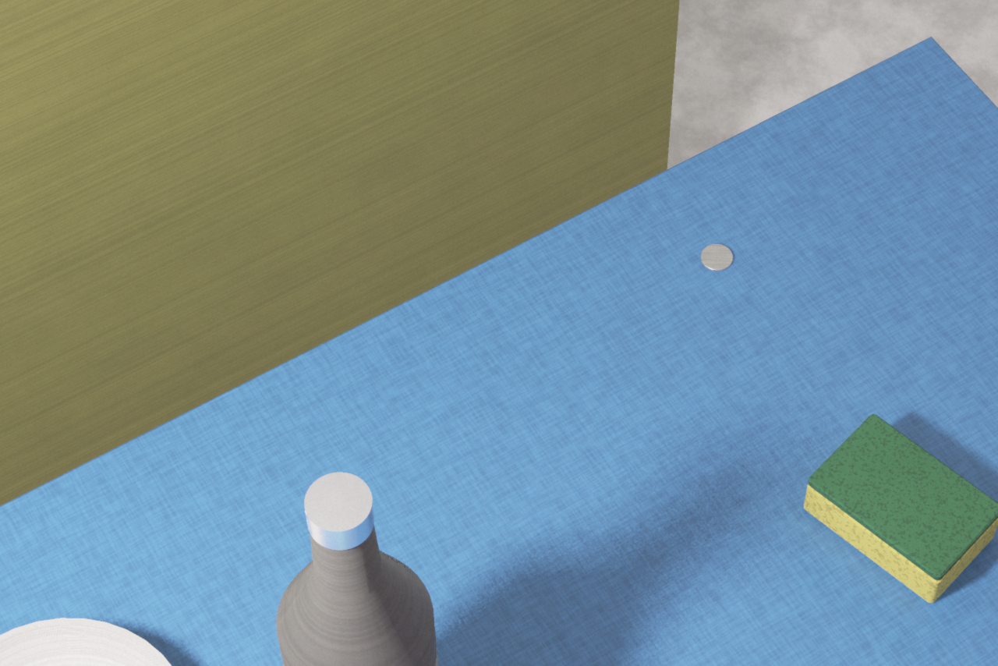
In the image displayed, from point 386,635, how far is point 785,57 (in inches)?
57.49

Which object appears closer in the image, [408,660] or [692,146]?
[408,660]

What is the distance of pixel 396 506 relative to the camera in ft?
4.567

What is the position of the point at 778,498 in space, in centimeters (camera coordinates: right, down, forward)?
(16.3, 9.7, 139.1)

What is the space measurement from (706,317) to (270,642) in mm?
336

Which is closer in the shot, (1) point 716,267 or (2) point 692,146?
(1) point 716,267

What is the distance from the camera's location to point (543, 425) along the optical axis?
55.95 inches

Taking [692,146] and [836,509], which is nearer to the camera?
[836,509]

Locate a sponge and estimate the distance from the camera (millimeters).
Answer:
(902,508), 1348 millimeters

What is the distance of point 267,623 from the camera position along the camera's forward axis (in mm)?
1351

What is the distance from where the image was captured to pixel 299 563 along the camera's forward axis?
1372 millimetres

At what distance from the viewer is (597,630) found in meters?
1.346

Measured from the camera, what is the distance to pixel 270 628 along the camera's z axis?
135.0 cm

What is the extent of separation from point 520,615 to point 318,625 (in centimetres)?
26.4

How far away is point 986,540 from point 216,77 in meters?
0.656

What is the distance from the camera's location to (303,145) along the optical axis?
1.809 meters

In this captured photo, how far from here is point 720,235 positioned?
58.92 inches

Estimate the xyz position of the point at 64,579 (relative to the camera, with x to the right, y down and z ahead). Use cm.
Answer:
(-25.0, 14.1, 136.9)
